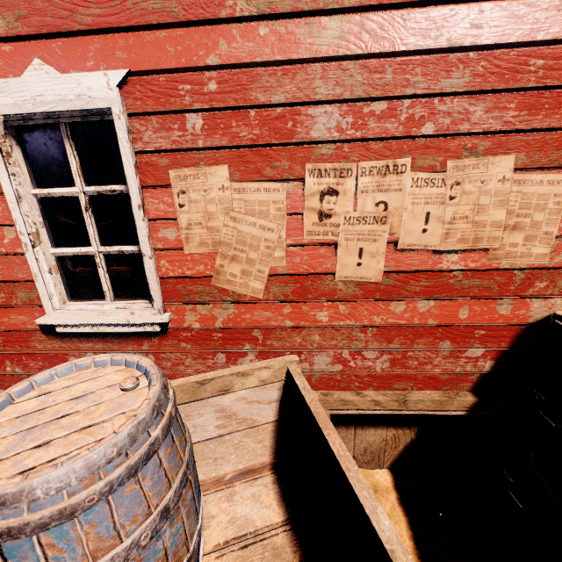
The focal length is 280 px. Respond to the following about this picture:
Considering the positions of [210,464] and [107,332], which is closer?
[210,464]

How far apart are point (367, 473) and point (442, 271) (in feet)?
6.85

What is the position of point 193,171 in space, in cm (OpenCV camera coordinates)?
(-57, -71, 183)

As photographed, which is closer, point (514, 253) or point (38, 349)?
point (514, 253)

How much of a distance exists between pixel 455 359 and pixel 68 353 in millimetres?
3165

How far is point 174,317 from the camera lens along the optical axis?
220cm

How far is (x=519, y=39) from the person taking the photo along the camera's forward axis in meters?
1.52

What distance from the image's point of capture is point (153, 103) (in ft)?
5.65

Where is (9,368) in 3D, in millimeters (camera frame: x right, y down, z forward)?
(-2375, 763, 2455)

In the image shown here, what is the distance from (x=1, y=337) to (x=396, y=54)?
3.56 meters

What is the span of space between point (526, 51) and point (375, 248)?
51.7 inches

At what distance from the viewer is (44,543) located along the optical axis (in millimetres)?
724

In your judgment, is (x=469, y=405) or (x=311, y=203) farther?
(x=469, y=405)

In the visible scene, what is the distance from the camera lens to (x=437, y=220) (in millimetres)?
1833

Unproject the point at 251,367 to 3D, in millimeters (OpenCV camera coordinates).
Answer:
(-178, 523, 1700)

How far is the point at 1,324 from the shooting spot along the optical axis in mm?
2311

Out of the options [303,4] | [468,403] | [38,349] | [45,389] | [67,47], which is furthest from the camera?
[38,349]

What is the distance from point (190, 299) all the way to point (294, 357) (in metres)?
0.92

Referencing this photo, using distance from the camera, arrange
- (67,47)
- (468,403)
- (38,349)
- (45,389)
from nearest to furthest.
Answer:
(45,389) → (67,47) → (468,403) → (38,349)

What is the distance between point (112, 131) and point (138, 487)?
6.22 m

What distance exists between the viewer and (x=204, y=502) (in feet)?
5.29

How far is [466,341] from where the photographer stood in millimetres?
2129

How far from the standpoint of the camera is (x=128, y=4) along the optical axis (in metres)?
1.57
